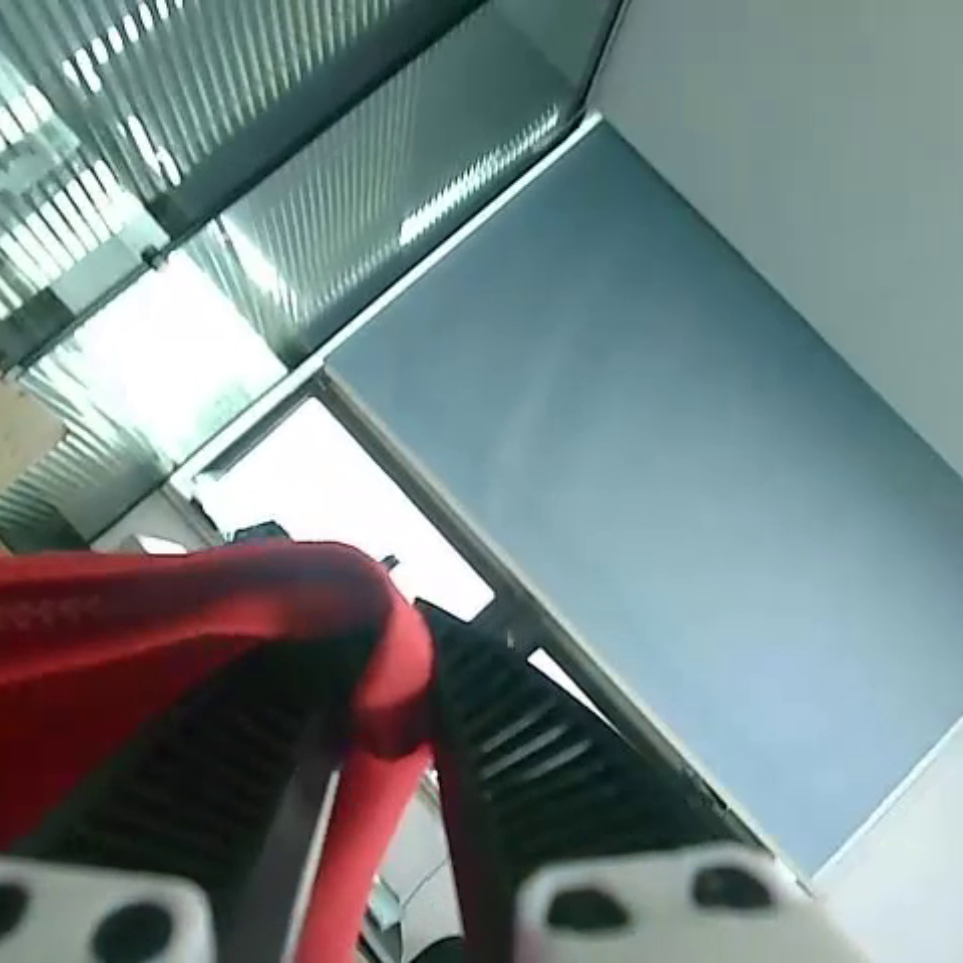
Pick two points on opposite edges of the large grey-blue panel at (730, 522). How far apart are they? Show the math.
True span ≈ 161.4 cm
Edge pixels: (457, 250), (941, 733)
Apparent span = √((941 − 457)² + (733 − 250)²) = 684 px
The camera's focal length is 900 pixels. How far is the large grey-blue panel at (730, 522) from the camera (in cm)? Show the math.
Depth = focal length × true span ÷ apparent span = 900 × 161.4 ÷ 684 = 212.4 cm
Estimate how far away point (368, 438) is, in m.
2.240
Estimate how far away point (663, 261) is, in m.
2.137
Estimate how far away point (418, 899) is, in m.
2.317
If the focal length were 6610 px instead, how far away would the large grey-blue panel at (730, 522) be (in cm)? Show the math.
Depth = focal length × true span ÷ apparent span = 6610 × 161.4 ÷ 684 = 1559.7 cm
